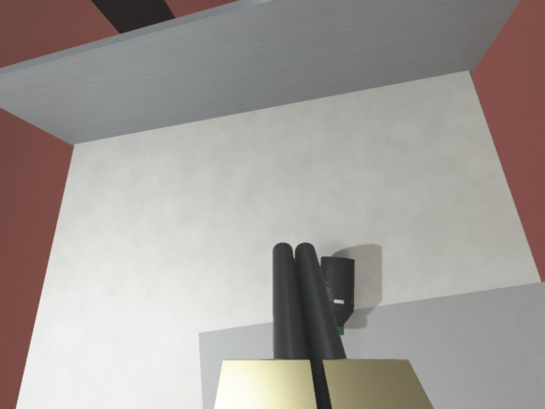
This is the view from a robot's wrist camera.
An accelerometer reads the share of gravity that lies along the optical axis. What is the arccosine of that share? 21°.
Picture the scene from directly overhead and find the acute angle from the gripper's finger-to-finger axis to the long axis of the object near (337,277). 84°.
